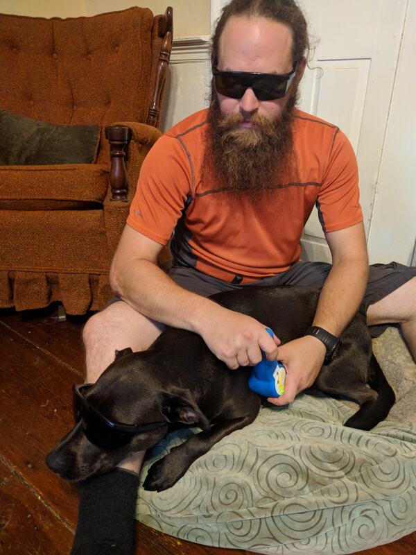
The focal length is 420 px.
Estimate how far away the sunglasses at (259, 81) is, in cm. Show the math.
Endpoints: (212, 81), (291, 82)
Physical size: about 15.7 cm
Size in pixels = sqrt((291 - 212)^2 + (82 - 81)^2) = 79 px
Depth = focal length * physical size / size in pixels = 420 * 15.7 / 79 = 83.5 cm
